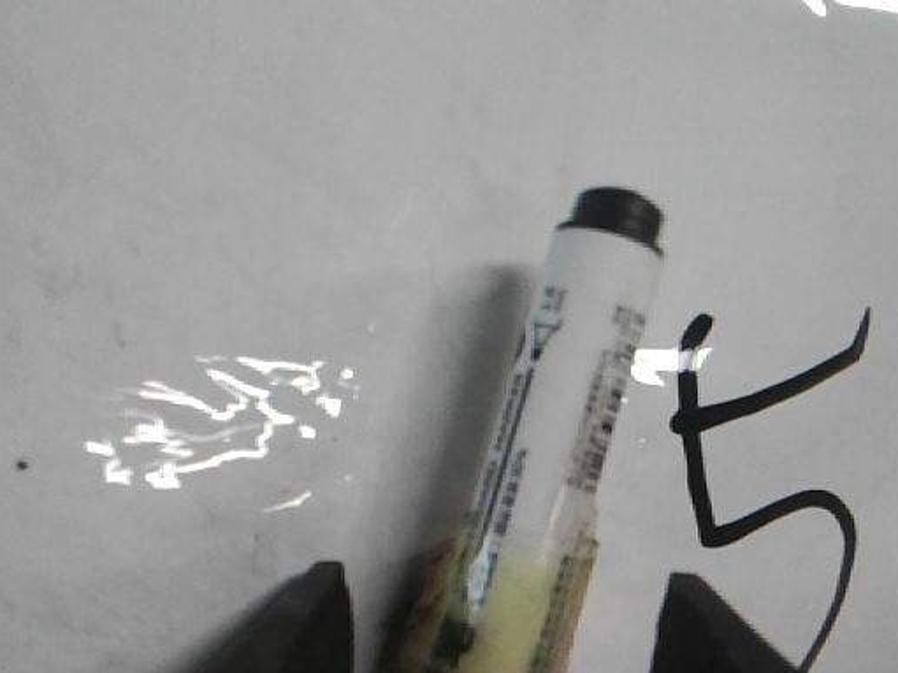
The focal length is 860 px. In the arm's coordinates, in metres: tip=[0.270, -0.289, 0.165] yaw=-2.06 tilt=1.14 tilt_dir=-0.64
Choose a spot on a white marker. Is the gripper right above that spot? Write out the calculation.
White marker: pixel (556, 510)
Spot straight below the gripper: (500, 633)
Error right in the image: about 0.001 m
Error up in the image: about 0.009 m
Image right, in the arm's axes = (cos(yaw), sin(yaw)) = (cos(-2.06), sin(-2.06)) = (-0.470, -0.883)
Image up, in the arm's axes = (-sin(yaw), cos(yaw)) = (0.883, -0.470)
Move = error right * image right + error up * image up = 0.001 * (-0.470, -0.883) + 0.009 * (0.883, -0.470) = (0.007, -0.005) m
New position = tip + move = (0.270, -0.289) + (0.007, -0.005) = (0.277, -0.294) m
Distance to move = sqrt(0.007^2 + (-0.005)^2) = 0.009 m
Lined up (within 0.02 m)? 0.009 < 0.02, so yes
